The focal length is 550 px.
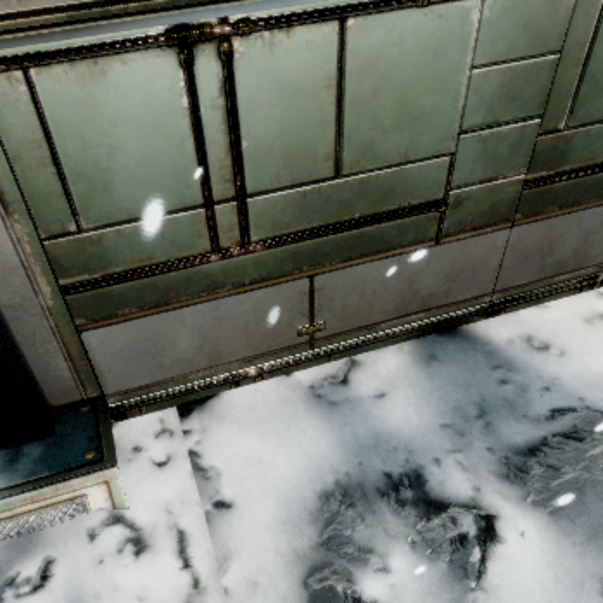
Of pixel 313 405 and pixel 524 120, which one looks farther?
pixel 313 405

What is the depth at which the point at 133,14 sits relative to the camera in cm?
313

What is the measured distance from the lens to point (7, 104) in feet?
9.67

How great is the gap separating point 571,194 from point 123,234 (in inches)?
145

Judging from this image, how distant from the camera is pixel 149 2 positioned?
10.5 feet

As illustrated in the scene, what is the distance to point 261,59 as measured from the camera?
10.8ft

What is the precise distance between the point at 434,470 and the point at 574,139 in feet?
9.10

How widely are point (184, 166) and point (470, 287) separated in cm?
290

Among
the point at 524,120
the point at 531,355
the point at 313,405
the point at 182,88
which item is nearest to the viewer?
the point at 182,88

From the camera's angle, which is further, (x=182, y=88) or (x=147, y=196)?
(x=147, y=196)

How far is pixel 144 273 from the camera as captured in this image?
12.6 ft

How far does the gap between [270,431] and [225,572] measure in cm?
117

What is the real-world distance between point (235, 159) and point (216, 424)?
221 centimetres

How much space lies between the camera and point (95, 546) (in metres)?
3.71

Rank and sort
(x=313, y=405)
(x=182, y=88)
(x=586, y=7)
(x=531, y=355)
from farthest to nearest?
(x=531, y=355)
(x=313, y=405)
(x=586, y=7)
(x=182, y=88)

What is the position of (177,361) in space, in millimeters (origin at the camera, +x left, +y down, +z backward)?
(1026, 507, -4434)

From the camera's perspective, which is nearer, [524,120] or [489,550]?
[489,550]

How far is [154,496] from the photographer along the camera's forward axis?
413 cm

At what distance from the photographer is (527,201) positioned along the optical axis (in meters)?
4.76

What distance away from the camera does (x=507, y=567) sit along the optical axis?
3.49 m

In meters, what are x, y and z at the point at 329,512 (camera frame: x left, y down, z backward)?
(-0.20, 1.57, -3.98)

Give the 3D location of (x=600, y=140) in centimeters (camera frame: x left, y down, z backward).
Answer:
(-233, -124, -464)

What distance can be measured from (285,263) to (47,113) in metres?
1.89
